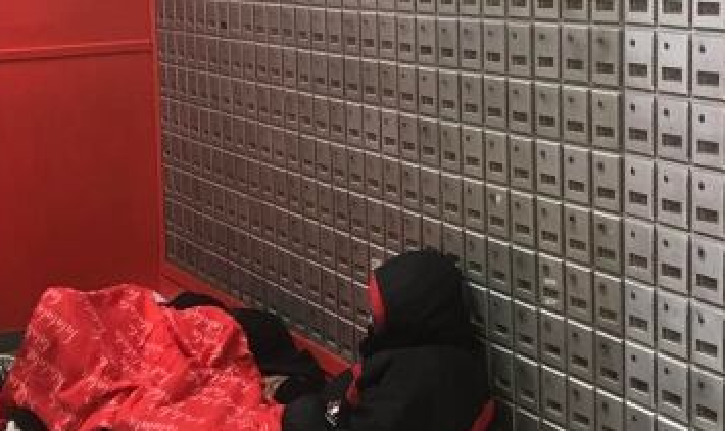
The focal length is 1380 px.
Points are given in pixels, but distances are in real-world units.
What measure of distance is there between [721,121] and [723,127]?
1 cm

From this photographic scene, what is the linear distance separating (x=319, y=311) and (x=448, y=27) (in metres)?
1.01

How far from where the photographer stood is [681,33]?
7.56 feet

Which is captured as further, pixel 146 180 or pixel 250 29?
pixel 146 180

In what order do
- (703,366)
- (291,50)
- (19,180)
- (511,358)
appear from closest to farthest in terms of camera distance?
(703,366), (511,358), (291,50), (19,180)

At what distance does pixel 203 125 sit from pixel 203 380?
1.00m

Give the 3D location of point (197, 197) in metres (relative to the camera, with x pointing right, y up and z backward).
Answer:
(-0.52, 0.06, -4.34)

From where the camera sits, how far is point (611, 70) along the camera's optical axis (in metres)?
2.47

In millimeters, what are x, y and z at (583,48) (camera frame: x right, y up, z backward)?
(400, 305, -2530)

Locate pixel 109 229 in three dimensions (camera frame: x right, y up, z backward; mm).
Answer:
(-851, -48, -4586)

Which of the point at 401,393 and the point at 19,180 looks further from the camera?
the point at 19,180

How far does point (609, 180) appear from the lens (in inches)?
99.1

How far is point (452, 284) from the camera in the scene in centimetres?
286

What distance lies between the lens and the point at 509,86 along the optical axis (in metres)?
2.75

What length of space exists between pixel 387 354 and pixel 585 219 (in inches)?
20.4

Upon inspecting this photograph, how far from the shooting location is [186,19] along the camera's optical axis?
14.0ft

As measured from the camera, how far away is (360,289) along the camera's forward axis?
3.43 m

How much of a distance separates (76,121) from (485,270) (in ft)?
6.60

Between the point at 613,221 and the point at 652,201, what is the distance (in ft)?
0.38

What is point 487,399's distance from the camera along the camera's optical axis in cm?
283

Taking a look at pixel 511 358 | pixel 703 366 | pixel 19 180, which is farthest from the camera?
pixel 19 180

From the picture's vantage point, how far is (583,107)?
8.37ft

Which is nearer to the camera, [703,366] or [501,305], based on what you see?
[703,366]
